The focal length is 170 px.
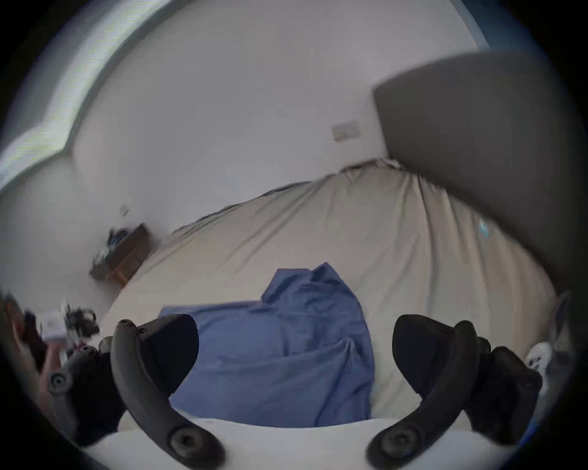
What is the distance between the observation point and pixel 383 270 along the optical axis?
0.366 meters

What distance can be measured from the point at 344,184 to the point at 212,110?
96.4 centimetres

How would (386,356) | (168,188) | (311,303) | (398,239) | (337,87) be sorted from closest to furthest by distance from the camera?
(386,356)
(311,303)
(398,239)
(337,87)
(168,188)

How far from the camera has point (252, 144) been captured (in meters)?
1.014

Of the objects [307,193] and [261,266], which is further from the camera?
[307,193]

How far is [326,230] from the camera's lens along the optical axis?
0.578m

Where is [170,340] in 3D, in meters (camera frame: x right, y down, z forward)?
(-0.055, 0.047, 0.056)

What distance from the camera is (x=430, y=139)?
502 millimetres

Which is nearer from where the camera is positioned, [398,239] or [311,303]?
[311,303]

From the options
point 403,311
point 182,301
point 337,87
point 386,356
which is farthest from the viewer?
point 337,87

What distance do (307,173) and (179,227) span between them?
1220 mm

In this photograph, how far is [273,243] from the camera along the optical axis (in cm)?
62.6

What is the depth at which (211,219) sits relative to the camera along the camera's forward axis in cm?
118.9

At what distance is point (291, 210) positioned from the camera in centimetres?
80.7

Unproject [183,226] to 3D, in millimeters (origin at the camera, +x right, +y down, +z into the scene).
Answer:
(-996, -83, 1378)

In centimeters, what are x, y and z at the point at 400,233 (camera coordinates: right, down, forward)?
(30.2, -0.5, 43.3)

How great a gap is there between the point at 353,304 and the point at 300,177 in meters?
0.985

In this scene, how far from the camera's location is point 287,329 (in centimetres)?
32.6

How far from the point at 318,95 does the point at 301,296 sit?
3.590 feet

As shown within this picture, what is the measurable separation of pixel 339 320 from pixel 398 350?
263mm

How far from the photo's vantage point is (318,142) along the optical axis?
1.003 meters

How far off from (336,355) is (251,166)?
1.146m

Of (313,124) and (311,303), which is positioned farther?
(313,124)
